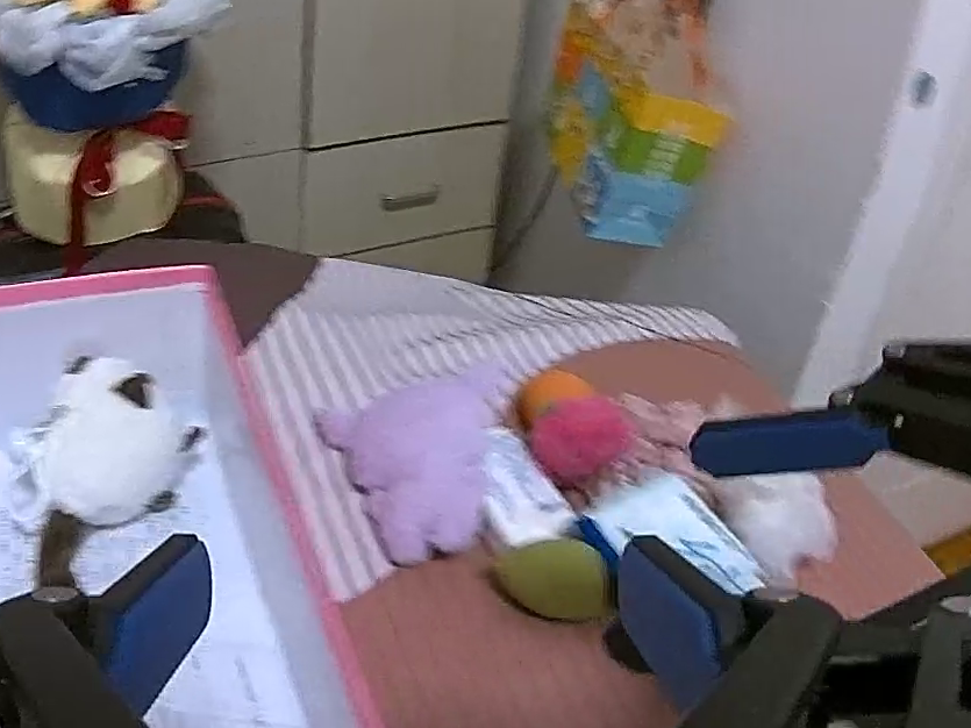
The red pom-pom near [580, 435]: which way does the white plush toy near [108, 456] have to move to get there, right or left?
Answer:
Right
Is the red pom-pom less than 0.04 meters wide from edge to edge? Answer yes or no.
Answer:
No
